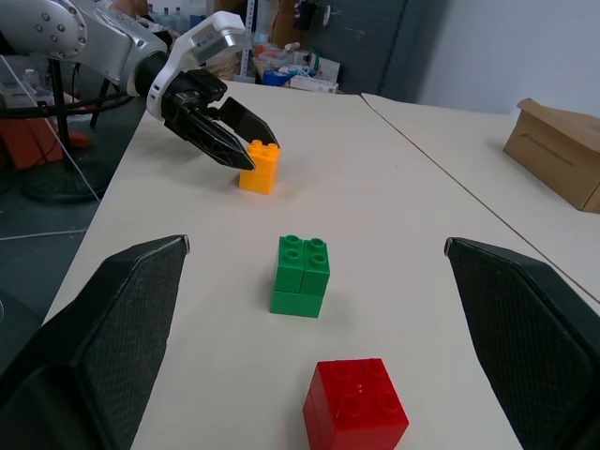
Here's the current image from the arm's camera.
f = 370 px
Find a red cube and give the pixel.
(355, 409)
